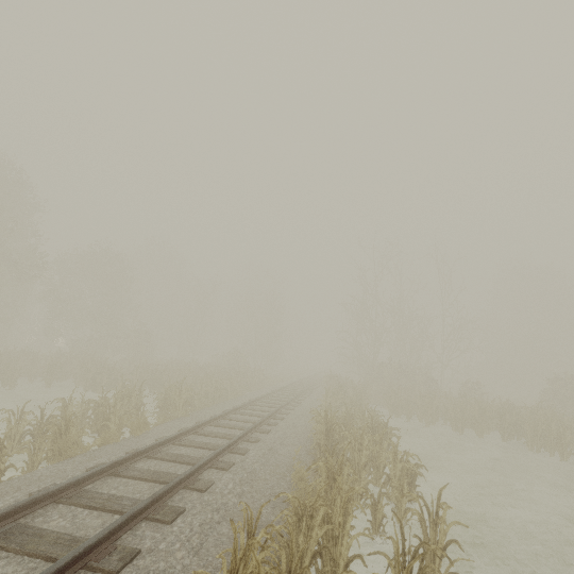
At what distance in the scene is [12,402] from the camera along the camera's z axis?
1638 cm

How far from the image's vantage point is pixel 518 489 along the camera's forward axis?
10.7 meters

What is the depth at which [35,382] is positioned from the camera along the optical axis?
71.7 ft

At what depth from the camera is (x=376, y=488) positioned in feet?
29.9

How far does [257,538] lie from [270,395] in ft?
54.4

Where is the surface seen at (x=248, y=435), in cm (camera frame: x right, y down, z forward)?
(-117, 453, 1025)

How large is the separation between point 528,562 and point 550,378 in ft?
72.7

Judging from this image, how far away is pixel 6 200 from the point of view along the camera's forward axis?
2577 cm

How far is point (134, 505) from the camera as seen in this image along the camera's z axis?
5399 mm

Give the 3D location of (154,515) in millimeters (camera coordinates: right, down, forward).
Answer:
(-2019, 3497, 5148)

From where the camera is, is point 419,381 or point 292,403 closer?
point 292,403

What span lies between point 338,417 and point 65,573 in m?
10.1

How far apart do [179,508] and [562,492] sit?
40.0 ft

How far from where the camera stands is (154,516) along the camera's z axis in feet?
16.8

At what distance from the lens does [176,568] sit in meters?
4.24

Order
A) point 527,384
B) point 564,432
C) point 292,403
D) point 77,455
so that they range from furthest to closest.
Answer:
point 527,384 > point 292,403 > point 564,432 > point 77,455

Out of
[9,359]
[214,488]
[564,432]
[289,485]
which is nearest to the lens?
[214,488]

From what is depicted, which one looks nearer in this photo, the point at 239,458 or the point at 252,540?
the point at 252,540

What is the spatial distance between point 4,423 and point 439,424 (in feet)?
69.5

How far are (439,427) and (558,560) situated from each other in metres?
12.7

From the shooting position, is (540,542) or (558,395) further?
(558,395)

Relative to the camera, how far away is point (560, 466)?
1339cm
